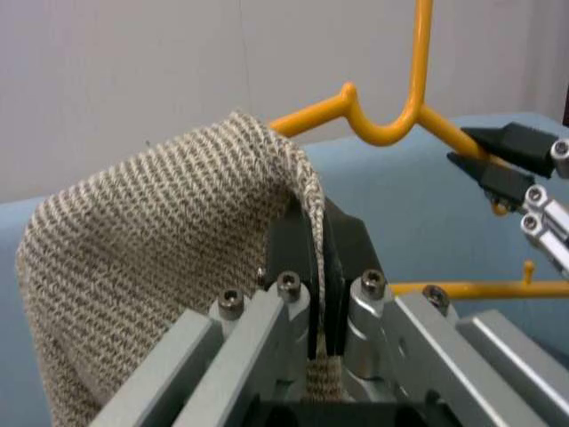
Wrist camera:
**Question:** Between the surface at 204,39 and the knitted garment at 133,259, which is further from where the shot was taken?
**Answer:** In this photo, of the knitted garment at 133,259 and the surface at 204,39, the more distant one is the surface at 204,39.

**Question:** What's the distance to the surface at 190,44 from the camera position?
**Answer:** The camera sees the surface at 190,44 at a depth of 23.9 in.

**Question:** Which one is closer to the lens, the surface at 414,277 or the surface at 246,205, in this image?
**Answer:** Depth-wise, of the surface at 414,277 and the surface at 246,205, the nearer is the surface at 246,205.

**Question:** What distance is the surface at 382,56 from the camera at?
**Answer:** The z-distance from the camera to the surface at 382,56 is 26.7 in.

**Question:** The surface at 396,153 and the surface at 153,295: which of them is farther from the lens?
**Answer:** For the surface at 396,153 versus the surface at 153,295, the deeper object is the surface at 396,153.

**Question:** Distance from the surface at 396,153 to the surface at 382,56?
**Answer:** Measured in 3D, the distance from the surface at 382,56 to the surface at 396,153 is 8.1 in.

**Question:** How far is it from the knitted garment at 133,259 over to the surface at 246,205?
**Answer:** The 3D distance between the knitted garment at 133,259 and the surface at 246,205 comes to 2.3 in.

